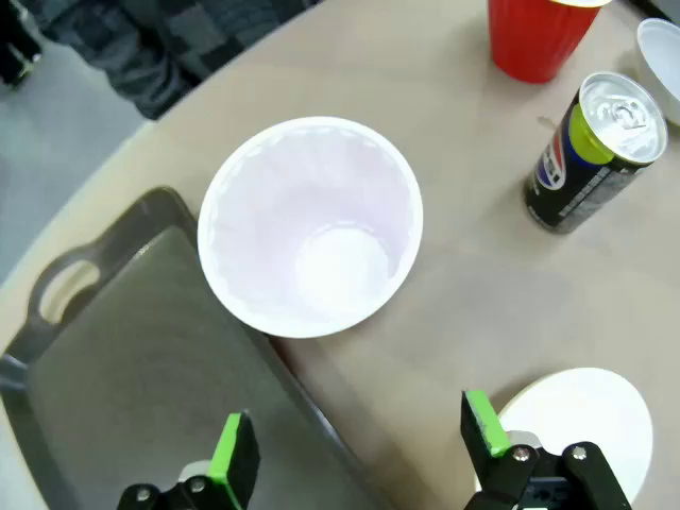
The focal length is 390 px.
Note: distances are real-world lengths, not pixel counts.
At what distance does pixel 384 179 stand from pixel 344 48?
19.6 cm

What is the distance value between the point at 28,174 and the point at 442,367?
2.003m

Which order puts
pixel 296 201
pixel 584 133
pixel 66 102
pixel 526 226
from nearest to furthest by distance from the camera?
pixel 584 133, pixel 296 201, pixel 526 226, pixel 66 102

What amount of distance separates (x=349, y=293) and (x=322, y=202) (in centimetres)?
6.4

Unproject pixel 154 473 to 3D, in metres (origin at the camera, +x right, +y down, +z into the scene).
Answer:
(-0.142, 0.162, 0.240)

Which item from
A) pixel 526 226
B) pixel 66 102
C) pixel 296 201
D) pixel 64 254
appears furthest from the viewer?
pixel 66 102

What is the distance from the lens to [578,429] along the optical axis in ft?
0.556

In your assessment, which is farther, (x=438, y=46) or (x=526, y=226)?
(x=438, y=46)

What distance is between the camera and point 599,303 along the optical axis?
22.2cm

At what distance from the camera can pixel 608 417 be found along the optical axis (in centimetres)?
16.5

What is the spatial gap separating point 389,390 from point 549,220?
0.151 m

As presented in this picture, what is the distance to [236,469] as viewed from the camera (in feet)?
0.342

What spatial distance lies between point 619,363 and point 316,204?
232mm

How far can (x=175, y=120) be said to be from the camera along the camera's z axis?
314 mm

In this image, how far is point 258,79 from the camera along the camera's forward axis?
30.8cm

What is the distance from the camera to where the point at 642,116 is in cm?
13.2

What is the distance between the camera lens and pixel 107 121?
1.349 m

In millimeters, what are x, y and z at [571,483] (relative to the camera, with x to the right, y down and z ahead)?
(59, 57, 74)

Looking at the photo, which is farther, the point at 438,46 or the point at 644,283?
the point at 438,46

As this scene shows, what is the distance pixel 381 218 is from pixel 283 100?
0.510ft

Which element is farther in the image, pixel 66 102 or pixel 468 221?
pixel 66 102

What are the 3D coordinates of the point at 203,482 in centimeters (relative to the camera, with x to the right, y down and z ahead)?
(-3.7, 6.1, 8.9)

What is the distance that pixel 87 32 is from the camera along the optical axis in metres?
0.288
